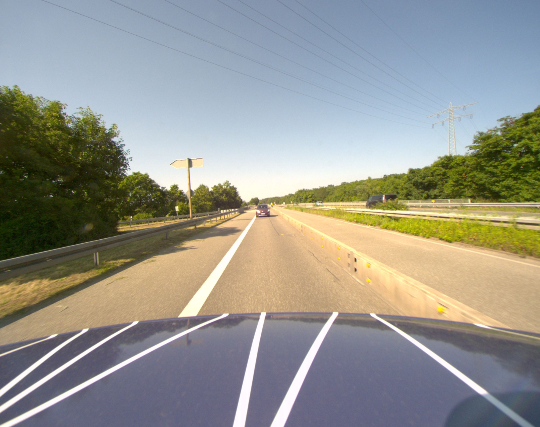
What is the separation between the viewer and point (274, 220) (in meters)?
20.7

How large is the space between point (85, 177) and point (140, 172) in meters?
29.8

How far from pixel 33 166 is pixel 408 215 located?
17.1 meters

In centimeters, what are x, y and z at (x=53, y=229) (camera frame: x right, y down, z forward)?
(-906, 66, 865)

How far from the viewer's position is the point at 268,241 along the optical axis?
943cm

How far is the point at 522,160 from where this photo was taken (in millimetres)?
19873

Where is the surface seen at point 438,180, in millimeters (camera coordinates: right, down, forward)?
(25609, -5070, 33207)

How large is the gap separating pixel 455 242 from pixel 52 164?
61.5ft

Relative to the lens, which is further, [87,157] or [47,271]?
[87,157]

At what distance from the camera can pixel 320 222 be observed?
56.8 feet

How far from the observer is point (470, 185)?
2970 centimetres

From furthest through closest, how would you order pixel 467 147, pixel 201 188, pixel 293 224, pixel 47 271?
pixel 201 188 > pixel 467 147 > pixel 293 224 > pixel 47 271

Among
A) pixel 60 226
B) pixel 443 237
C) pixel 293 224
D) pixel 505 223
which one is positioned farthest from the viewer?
pixel 293 224

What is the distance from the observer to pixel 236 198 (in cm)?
6900

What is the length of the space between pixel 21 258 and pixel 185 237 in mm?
5661

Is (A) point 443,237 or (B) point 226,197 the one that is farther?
(B) point 226,197

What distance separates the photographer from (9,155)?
8.06 meters

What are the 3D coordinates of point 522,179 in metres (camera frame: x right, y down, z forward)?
(24.77, -3.33, 21.62)

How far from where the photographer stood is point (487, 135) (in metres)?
22.7

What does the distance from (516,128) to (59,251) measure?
3628 cm

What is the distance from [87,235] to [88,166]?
15.9 ft

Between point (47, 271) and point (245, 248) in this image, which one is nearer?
point (47, 271)

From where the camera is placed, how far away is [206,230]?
1377 cm
